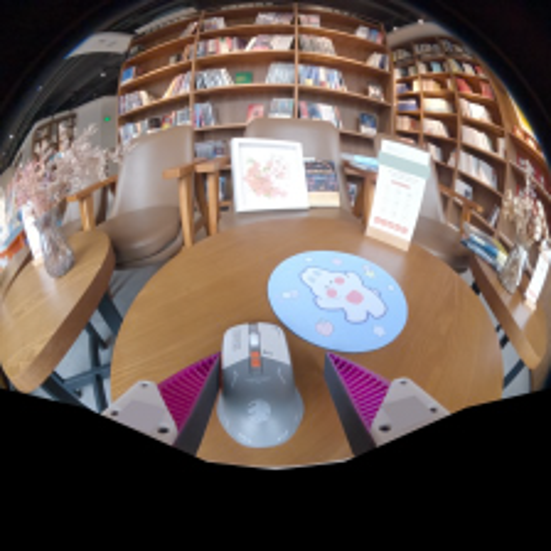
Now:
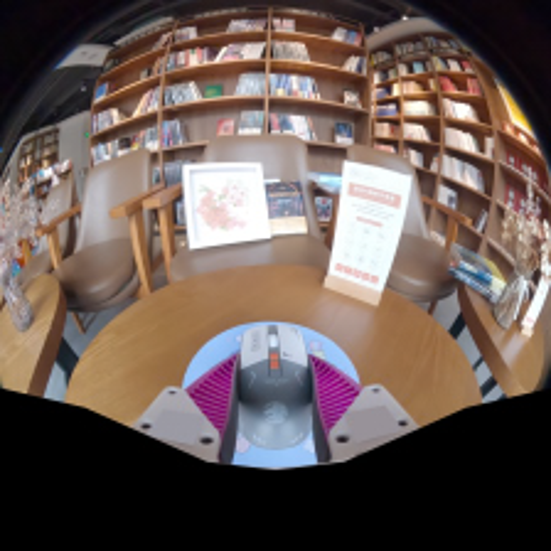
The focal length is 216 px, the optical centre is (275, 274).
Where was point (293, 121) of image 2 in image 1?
[321, 110]
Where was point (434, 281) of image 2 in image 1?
[450, 255]
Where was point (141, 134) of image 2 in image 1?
[172, 114]
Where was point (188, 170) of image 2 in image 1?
[237, 143]
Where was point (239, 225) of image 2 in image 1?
[281, 194]
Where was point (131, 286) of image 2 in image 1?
[175, 245]
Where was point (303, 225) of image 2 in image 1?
[336, 199]
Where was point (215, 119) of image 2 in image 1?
[245, 104]
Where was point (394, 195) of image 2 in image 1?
[420, 165]
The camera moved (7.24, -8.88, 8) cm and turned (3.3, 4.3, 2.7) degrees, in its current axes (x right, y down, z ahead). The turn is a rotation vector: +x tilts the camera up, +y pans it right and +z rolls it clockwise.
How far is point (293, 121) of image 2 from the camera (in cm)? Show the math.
Same point in image 1: (321, 110)
Lens distortion: too large to triangulate
Depth: about 138.1 cm
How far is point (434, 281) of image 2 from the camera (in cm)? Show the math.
Same point in image 1: (450, 255)
Lens distortion: too large to triangulate
Depth: about 57.0 cm
